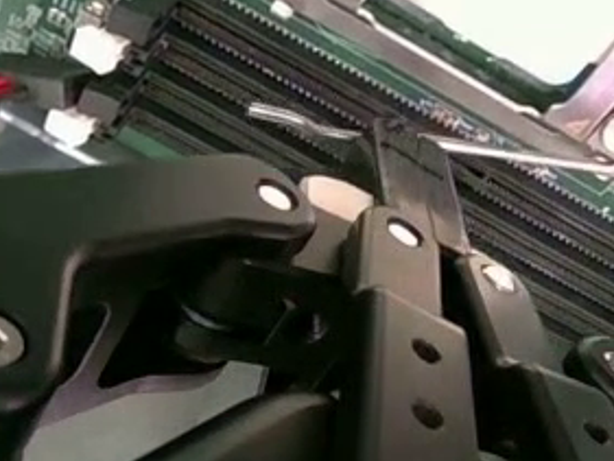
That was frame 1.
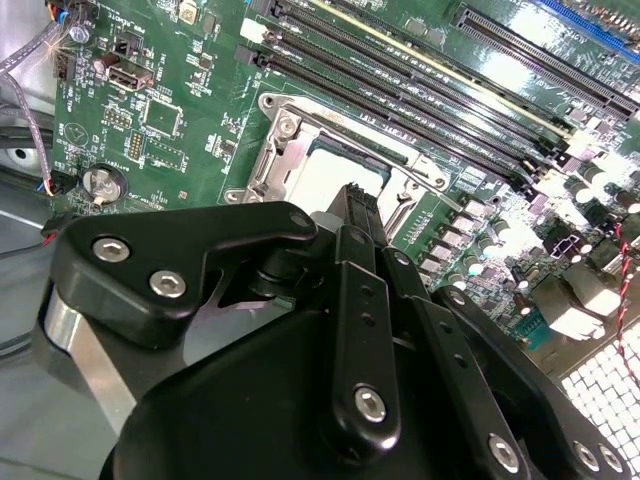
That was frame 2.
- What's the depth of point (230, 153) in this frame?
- 20.1 cm.
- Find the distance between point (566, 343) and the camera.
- 23.0 cm.
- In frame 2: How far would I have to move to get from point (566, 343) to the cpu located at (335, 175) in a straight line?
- 16.9 cm.
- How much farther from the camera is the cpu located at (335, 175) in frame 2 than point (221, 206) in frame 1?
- 8.7 cm.
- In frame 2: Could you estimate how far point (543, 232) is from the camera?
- 21.5 cm.
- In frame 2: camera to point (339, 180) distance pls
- 19.6 cm.
